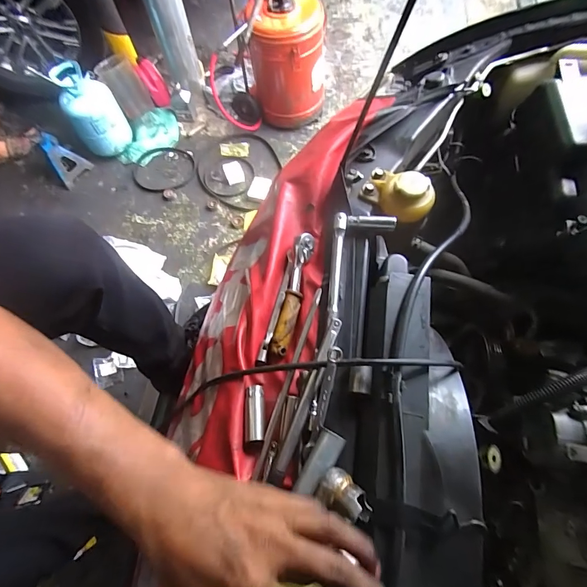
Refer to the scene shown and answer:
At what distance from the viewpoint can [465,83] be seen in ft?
1.81

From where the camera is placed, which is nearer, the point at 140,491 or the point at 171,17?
the point at 140,491

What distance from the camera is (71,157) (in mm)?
1783

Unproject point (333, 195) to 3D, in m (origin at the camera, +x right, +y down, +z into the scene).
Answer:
(0.058, -0.142, 0.522)

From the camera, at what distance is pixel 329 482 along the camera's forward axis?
352mm

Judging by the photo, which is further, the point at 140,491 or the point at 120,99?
the point at 120,99

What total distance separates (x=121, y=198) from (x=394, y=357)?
1.80 metres

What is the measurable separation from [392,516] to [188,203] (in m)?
1.67

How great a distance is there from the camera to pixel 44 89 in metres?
1.85

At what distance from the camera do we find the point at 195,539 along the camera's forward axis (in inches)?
8.97

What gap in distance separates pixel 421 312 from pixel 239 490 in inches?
10.85

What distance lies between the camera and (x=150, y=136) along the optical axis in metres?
1.86

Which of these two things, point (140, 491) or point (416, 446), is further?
point (416, 446)

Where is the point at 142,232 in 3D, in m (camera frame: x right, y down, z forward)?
(-0.730, -0.296, 1.742)

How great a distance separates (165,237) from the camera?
1699 millimetres

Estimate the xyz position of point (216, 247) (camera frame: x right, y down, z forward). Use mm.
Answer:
(-355, -213, 1666)

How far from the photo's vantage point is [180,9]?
1.49 m

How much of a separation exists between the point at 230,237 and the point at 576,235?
1.42 m

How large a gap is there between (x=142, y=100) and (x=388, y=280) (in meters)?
2.05

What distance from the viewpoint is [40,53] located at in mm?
1742

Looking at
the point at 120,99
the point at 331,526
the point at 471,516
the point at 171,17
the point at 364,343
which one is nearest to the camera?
the point at 331,526

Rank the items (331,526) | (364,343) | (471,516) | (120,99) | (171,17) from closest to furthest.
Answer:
(331,526) → (471,516) → (364,343) → (171,17) → (120,99)

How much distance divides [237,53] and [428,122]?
176.4 centimetres
